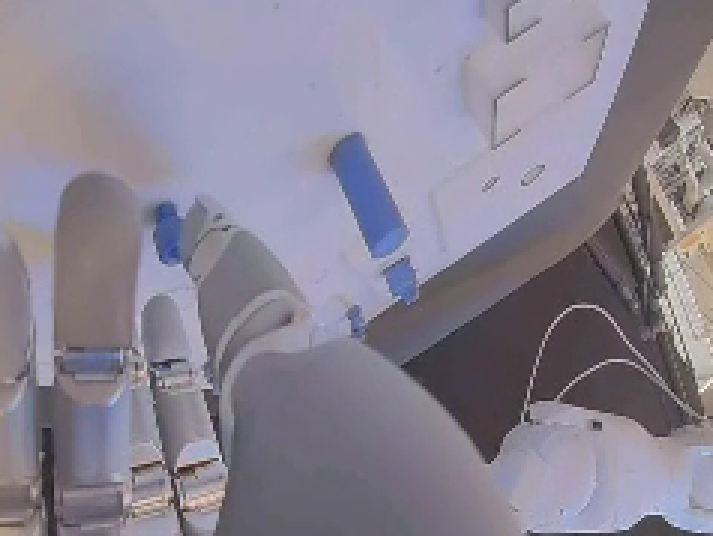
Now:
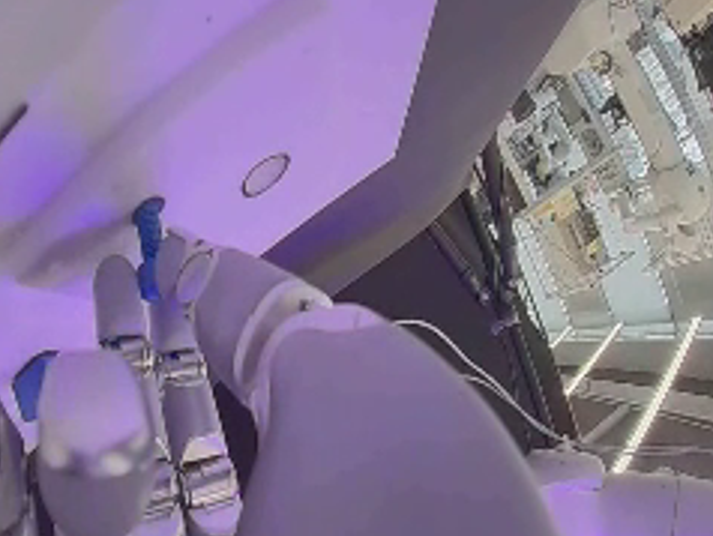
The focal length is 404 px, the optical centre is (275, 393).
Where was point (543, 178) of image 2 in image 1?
[691, 207]
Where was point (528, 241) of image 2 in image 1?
[676, 275]
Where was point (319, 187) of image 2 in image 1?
[542, 189]
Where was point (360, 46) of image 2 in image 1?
[581, 113]
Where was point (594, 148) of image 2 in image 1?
out of view
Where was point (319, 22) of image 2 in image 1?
[571, 105]
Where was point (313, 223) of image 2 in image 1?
[529, 215]
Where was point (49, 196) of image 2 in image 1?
[469, 163]
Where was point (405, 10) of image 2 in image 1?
[602, 96]
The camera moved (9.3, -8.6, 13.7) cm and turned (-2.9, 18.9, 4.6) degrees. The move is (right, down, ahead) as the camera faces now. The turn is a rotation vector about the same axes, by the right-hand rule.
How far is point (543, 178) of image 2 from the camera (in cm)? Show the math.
Same point in image 1: (691, 207)
Lens distortion: too large to triangulate
Estimated depth ≈ 274.0 cm
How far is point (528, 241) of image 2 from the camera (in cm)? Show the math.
Same point in image 1: (676, 275)
Lens distortion: too large to triangulate
Estimated depth ≈ 317.4 cm
